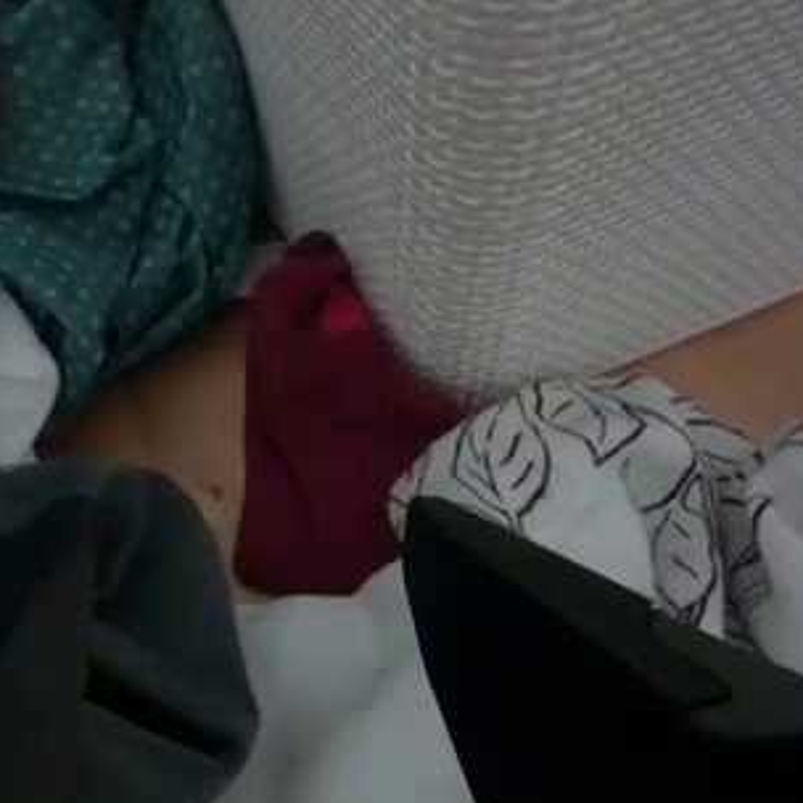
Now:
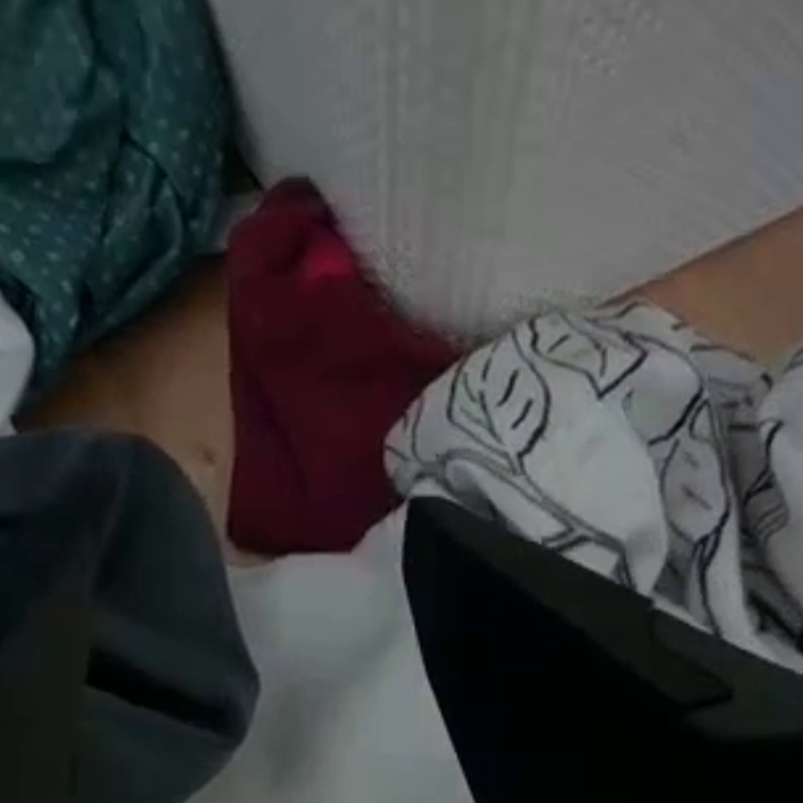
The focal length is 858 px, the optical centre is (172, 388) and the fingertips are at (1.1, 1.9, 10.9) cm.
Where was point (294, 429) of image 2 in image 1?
[305, 475]
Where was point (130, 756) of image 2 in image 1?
[133, 777]
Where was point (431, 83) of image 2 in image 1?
[455, 159]
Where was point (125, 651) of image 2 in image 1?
[130, 674]
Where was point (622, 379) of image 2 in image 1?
[620, 447]
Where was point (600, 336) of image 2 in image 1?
[601, 405]
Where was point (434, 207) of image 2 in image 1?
[450, 273]
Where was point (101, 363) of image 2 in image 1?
[125, 399]
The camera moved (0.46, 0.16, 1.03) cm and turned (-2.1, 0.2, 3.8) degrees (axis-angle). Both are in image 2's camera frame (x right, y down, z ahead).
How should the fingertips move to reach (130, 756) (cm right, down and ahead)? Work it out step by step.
In image 1: (133, 777)
Lens distortion: small
Corrected for the turn = (133, 777) rotated by (2.1, -0.2, -3.8) degrees = (155, 742)
Shift in x = 155 - 130 = 25 px
Pixels from centre = 155 - 172 = -17 px
Depth = (focal length · move right - pixels from centre · move ahead) / shift = (858 · 0.46 - (-17) · 1.03) / 25 = (394.68 - (-17.51)) / 25 = 412.19 / 25 = 16.5 cm
Right of the camera = (x - centre x) · depth / focal length = (130 - 172) · 16.5 / 858 = -0.8 cm
Down from the camera = (y - centre y) · depth / focal length = (756 - 388) · 16.5 / 858 = 7.1 cm
From the fingertips = (right, down, depth) - fingertips = (-0.8, 7.1, 16.5) - (1.1, 1.9, 10.9) = (-1.9, 5.2, 5.6) cm
Between the fingers? no
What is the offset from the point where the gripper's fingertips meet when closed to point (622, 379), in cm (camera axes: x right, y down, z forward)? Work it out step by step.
In image 1: (620, 447)
Lens distortion: small
Corrected for the turn = (620, 447) rotated by (2.1, -0.2, -3.8) degrees = (618, 386)
Shift in y = 386 - 379 = 7 px, too small to triangulate
Estimated depth ≈ 19.7 cm
Right of the camera = (x - centre x) · depth / focal length = (622 - 172) · 19.7 / 858 = 10.3 cm
Down from the camera = (y - centre y) · depth / focal length = (379 - 388) · 19.7 / 858 = -0.2 cm
From the fingertips = (right, down, depth) - fingertips = (10.3, -0.2, 19.7) - (1.1, 1.9, 10.9) = (9.2, -2.1, 8.8) cm
Between the fingers? no
